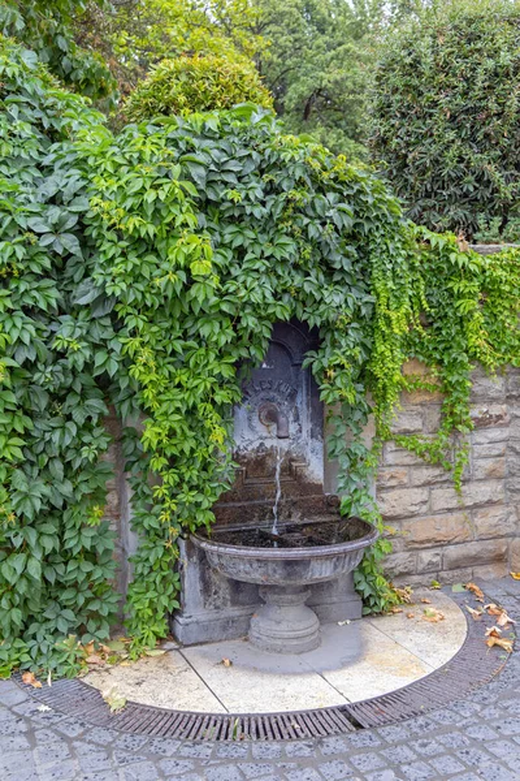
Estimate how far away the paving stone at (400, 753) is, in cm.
308.8
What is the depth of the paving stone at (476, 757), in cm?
306.6
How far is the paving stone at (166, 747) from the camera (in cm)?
315.6
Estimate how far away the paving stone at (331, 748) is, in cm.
315.4
